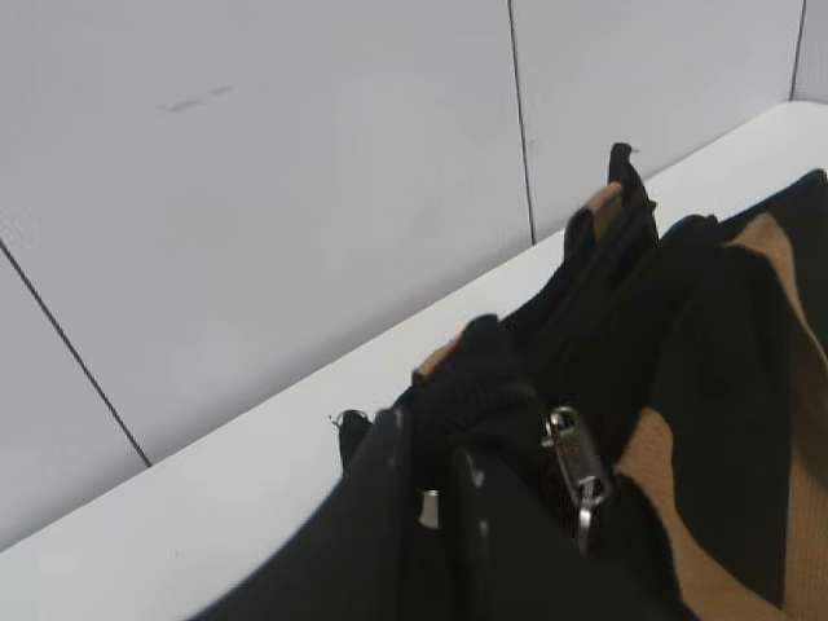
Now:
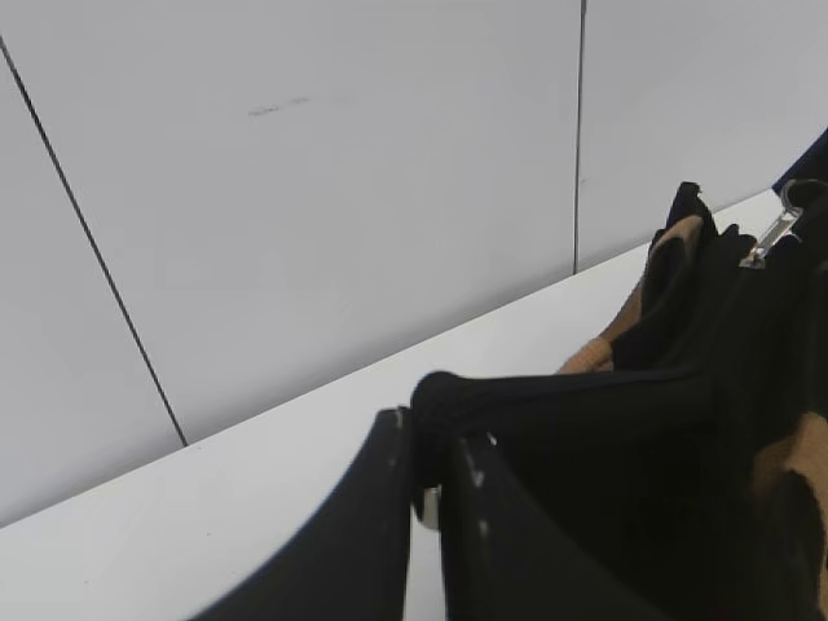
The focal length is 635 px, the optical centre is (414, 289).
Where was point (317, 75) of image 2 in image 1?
[232, 62]
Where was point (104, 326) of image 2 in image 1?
[40, 354]
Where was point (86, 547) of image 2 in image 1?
[53, 587]
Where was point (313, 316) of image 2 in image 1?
[267, 316]
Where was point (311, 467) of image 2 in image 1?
[281, 472]
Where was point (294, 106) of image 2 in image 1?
[211, 97]
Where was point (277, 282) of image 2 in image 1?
[222, 285]
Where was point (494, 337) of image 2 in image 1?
[458, 314]
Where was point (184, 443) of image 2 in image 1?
[147, 463]
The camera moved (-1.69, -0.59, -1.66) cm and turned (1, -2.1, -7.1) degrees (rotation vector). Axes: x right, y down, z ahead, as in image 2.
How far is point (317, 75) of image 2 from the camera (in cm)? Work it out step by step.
Match in image 1: (232, 62)
Lens distortion: small
Without the rotation = (232, 62) rotated by (-1, 2.1, 7.1) degrees = (286, 57)
Disparity in x = 286 - 317 = -31 px
Pixels from centre = 286 - 414 = -128 px
Depth = (focal length * move right - pixels from centre * move ahead) / disparity = (635 * (-1.69) - (-128) * (-1.66)) / (-31) = (-1073.15 - 212.48) / (-31) = -1285.63 / (-31) = 41.5 cm
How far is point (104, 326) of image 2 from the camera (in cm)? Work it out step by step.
Match in image 1: (40, 354)
Lens distortion: small
Without the rotation = (40, 354) rotated by (-1, 2.1, 7.1) degrees = (65, 319)
Disparity in x = 65 - 104 = -39 px
Pixels from centre = 65 - 414 = -349 px
Depth = (focal length * move right - pixels from centre * move ahead) / disparity = (635 * (-1.69) - (-349) * (-1.66)) / (-39) = (-1073.15 - 579.34) / (-39) = -1652.49 / (-39) = 42.4 cm
